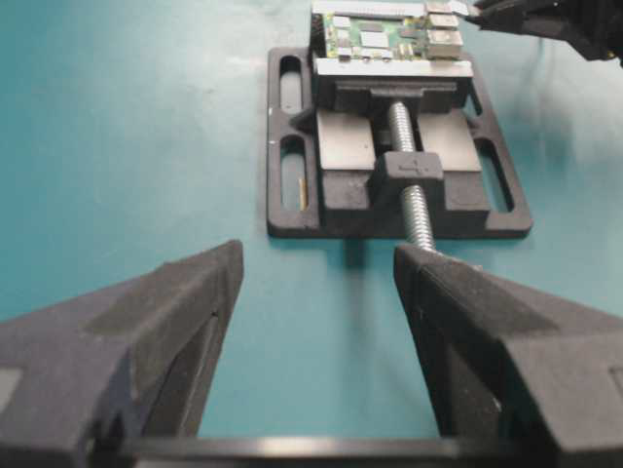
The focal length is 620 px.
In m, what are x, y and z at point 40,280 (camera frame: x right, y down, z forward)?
(-0.146, 0.028, 0.348)

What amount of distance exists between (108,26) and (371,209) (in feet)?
1.00

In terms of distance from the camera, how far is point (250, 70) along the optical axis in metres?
0.49

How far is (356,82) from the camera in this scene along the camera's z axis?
0.40 meters

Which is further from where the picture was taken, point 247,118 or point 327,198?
point 247,118

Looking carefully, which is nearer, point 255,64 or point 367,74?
point 367,74

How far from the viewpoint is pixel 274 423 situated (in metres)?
0.30

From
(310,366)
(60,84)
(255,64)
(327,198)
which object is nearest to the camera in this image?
(310,366)

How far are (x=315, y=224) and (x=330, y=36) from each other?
0.462 ft

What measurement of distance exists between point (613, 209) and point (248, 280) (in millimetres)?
251

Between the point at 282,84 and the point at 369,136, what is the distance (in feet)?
0.38

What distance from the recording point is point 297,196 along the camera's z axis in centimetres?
40.5

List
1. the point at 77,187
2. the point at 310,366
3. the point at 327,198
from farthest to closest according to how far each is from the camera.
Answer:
the point at 77,187, the point at 327,198, the point at 310,366

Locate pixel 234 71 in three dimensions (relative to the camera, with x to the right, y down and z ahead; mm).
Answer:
(-52, -125, 489)

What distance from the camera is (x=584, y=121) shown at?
473 millimetres

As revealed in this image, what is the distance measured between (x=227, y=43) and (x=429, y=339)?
43.1 centimetres

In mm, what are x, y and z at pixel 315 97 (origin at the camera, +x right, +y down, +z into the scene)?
(10, -89, 415)

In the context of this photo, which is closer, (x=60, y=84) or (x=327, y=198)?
(x=327, y=198)

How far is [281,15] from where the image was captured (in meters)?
0.55

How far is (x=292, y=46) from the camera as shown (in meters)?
0.52

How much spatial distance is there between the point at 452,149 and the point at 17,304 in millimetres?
275

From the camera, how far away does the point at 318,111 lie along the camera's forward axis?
1.363 feet

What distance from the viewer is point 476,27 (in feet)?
1.81
